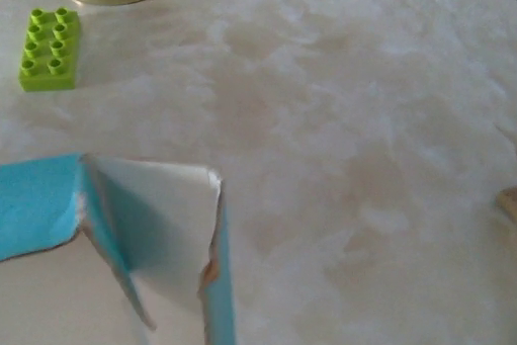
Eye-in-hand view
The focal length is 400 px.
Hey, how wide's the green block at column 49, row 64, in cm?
Around 3.2 cm
